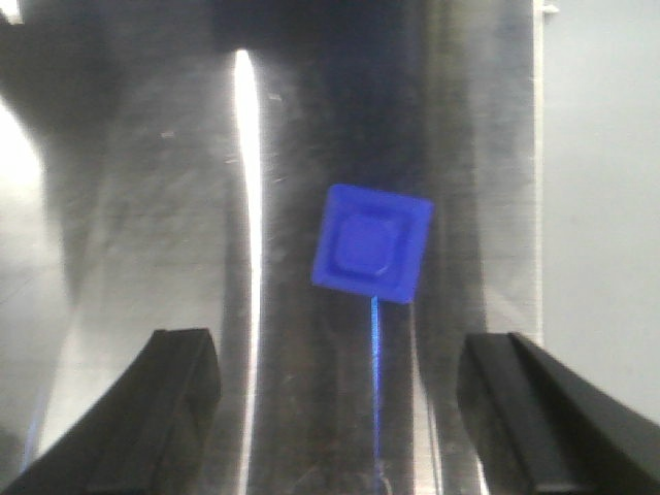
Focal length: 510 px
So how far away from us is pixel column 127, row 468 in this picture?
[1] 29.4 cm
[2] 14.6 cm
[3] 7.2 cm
[3] 7.2 cm

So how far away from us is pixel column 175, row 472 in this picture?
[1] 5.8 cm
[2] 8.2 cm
[2] 8.2 cm

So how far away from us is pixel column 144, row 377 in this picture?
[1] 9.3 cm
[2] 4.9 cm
[1] 9.3 cm

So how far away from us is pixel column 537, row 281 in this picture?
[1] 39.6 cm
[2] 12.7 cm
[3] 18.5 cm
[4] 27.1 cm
[4] 27.1 cm

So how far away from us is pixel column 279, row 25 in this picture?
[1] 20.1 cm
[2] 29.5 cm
[2] 29.5 cm

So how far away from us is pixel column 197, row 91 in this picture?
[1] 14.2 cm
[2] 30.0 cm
[2] 30.0 cm

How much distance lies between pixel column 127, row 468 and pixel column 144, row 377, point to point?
2.2 cm.

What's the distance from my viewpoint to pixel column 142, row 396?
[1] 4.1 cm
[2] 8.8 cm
[2] 8.8 cm

